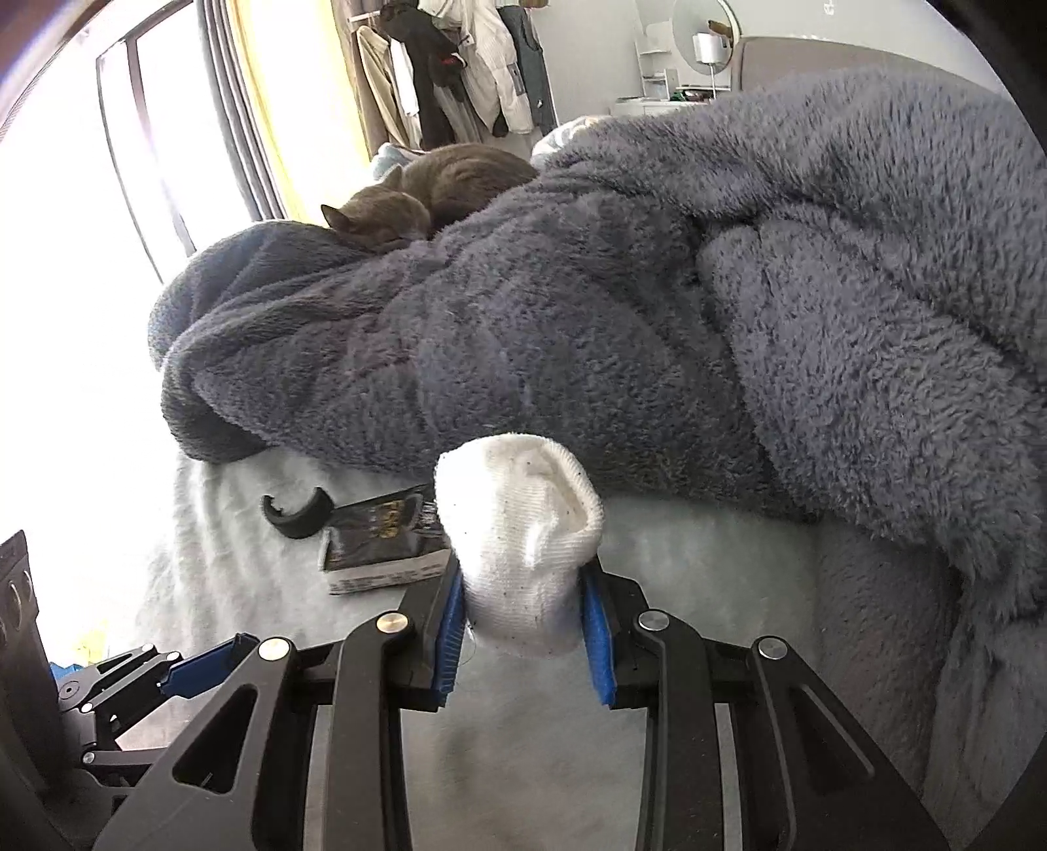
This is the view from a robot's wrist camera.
- the grey cat or the white sock farther away: The grey cat.
- the white sock aperture needed: 0.038 m.
